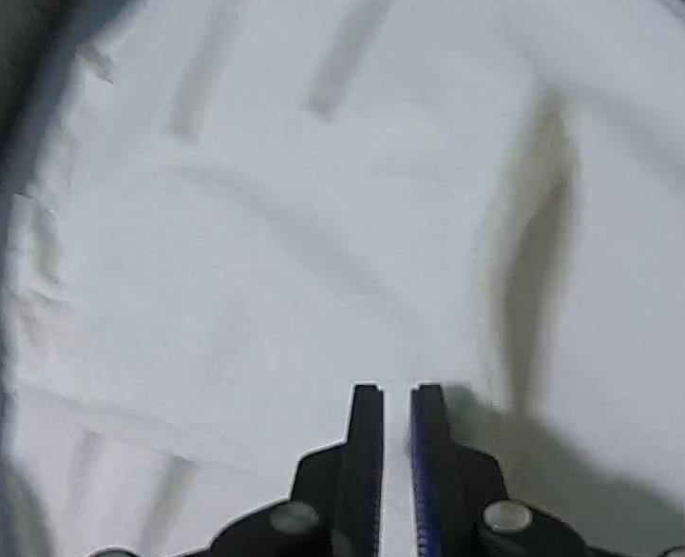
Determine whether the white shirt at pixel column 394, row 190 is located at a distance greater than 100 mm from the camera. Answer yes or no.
yes
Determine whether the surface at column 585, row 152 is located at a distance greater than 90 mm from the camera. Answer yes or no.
yes
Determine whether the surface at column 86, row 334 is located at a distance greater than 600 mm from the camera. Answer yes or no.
no
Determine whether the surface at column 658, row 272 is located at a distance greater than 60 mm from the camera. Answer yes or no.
yes
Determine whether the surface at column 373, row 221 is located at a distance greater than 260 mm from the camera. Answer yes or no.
no
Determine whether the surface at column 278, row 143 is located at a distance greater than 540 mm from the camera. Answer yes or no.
no
